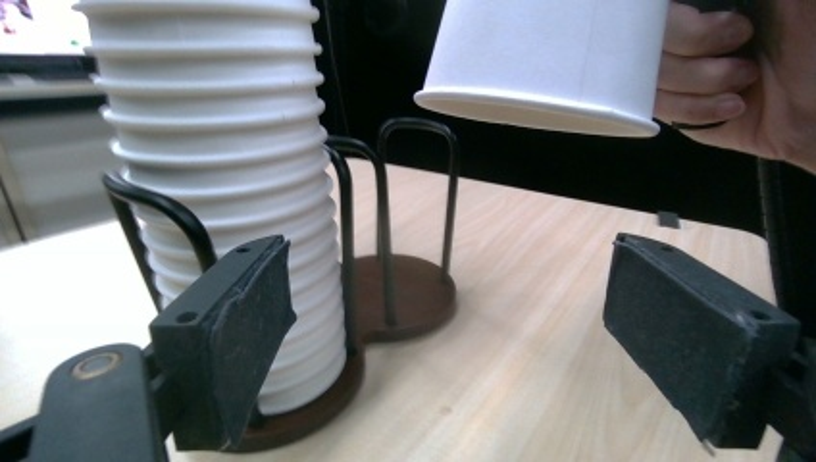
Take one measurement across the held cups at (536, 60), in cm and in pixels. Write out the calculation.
Real size ≈ 7.2 cm
Edges: (433, 53), (657, 70)
Size in the image = √((657 - 433)² + (70 - 53)²) = 225 px
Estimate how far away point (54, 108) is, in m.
1.16
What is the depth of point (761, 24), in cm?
18.8
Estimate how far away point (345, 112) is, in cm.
157.1
